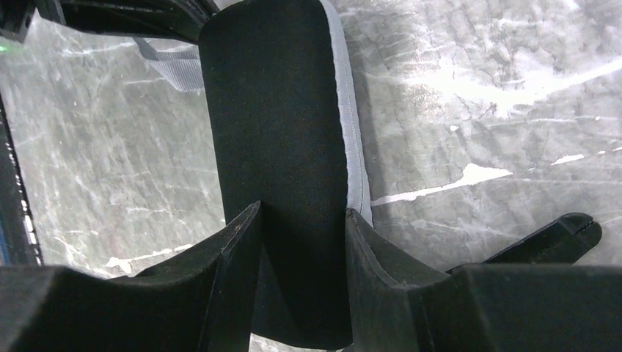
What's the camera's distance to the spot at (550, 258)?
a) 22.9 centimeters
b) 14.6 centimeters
b)
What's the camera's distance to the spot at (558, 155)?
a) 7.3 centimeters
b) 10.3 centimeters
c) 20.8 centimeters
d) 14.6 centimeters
d)
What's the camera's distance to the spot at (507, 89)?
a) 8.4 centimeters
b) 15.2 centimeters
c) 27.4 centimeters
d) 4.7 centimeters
b)
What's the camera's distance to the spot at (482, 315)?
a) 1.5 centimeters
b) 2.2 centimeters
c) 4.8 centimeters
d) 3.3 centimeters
d)
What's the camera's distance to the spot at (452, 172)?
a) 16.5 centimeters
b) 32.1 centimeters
a)
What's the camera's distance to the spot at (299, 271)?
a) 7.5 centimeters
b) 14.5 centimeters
b)
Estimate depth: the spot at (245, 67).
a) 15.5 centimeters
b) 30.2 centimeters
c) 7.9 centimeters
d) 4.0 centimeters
a)
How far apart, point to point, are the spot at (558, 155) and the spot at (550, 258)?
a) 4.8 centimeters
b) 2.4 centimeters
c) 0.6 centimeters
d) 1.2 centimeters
a)
